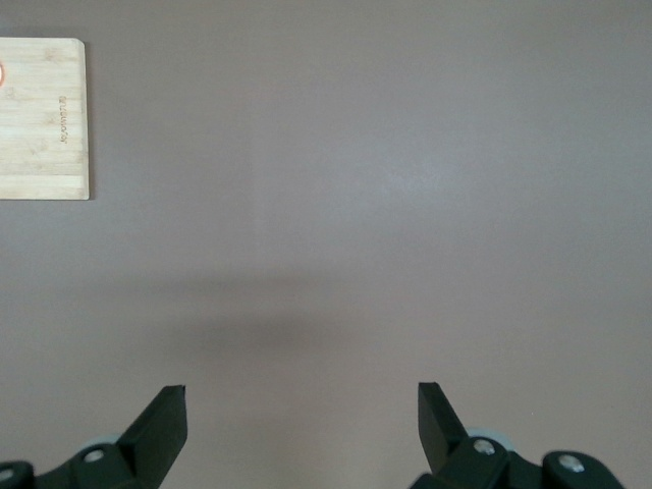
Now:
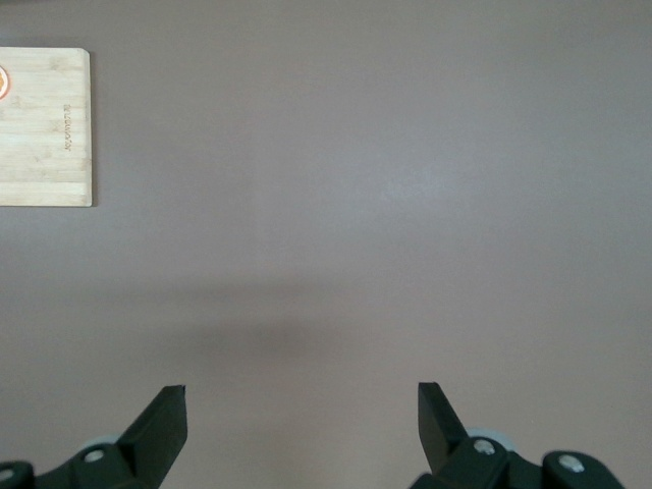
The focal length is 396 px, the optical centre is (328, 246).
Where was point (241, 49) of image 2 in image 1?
[239, 39]
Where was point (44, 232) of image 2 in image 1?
[41, 226]
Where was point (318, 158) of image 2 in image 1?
[317, 150]
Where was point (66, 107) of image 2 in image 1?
[62, 99]
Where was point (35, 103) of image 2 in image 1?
[29, 95]
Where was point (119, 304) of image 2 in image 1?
[118, 297]
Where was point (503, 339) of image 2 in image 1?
[504, 332]
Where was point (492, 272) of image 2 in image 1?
[493, 265]
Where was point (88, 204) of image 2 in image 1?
[85, 197]
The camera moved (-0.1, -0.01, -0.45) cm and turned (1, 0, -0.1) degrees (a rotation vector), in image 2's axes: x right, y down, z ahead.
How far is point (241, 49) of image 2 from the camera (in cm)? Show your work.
Same point in image 1: (239, 39)
Lens distortion: small
With the camera's turn undone = (239, 39) rotated by (-1, 0, 0.1) degrees = (240, 48)
Disparity in x = 240 − 241 = -1 px, too small to triangulate
Estimated depth ≈ 60.3 cm
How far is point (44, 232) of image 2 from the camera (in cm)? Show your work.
Same point in image 1: (41, 226)
Lens distortion: small
With the camera's turn undone = (41, 226) rotated by (-1, 0, 0.1) degrees = (41, 232)
Disparity in x = 41 − 44 = -3 px, too small to triangulate
Estimated depth ≈ 62.5 cm
